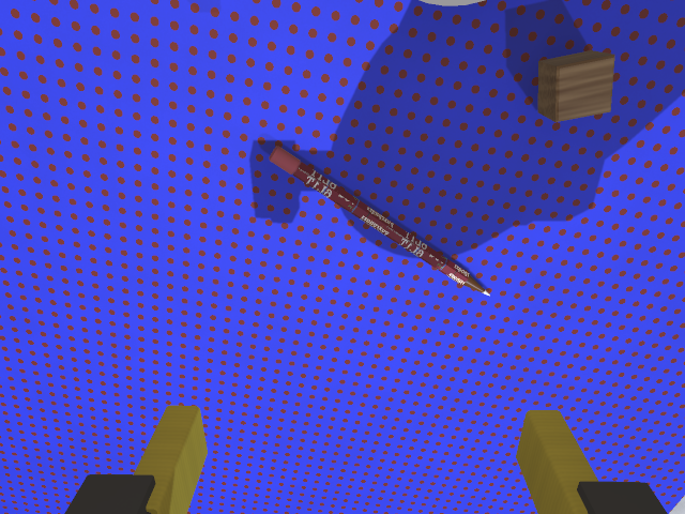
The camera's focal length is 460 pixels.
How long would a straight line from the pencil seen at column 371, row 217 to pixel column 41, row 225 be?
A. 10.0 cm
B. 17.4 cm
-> B
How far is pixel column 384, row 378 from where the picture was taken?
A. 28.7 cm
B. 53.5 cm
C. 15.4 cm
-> A
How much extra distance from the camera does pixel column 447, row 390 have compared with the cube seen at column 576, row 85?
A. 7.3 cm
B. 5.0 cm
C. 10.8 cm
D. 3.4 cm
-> C
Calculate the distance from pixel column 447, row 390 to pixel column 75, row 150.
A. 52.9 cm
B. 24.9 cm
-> B
